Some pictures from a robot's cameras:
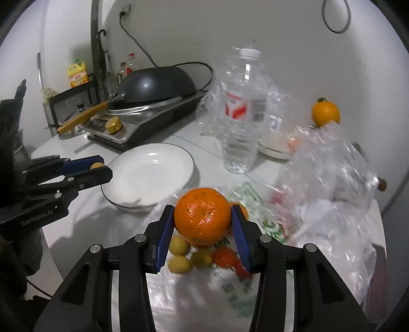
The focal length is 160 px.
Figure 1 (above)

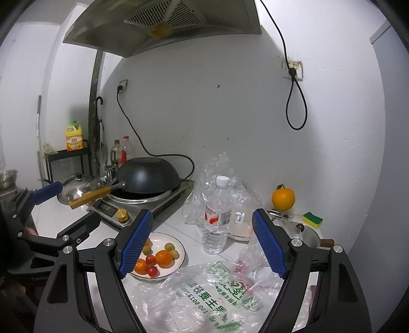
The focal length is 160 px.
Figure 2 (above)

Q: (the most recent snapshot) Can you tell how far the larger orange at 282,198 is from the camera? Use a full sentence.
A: The larger orange at 282,198 is at a depth of 52.2 cm.
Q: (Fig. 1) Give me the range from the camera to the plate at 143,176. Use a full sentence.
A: The depth at the plate at 143,176 is 29.1 cm.
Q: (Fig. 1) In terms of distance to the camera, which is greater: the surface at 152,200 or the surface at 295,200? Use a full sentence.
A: Between the surface at 152,200 and the surface at 295,200, the object deeper in the scene is the surface at 152,200.
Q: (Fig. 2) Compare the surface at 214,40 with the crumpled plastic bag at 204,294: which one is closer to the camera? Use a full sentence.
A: For the surface at 214,40 versus the crumpled plastic bag at 204,294, closer to the camera is the crumpled plastic bag at 204,294.
